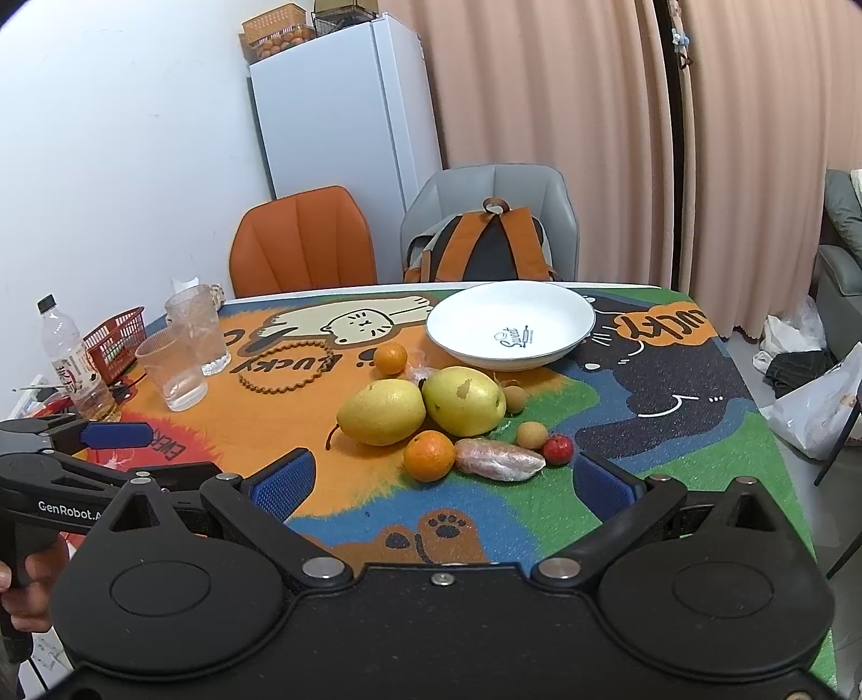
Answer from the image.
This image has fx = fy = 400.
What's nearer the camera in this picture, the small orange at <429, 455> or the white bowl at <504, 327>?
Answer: The small orange
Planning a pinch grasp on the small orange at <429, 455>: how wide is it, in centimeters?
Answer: 4.5 cm
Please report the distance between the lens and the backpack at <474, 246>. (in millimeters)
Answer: 925 mm
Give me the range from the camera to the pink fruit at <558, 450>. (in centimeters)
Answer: 32.1 cm
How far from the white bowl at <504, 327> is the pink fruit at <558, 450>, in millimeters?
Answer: 243 mm
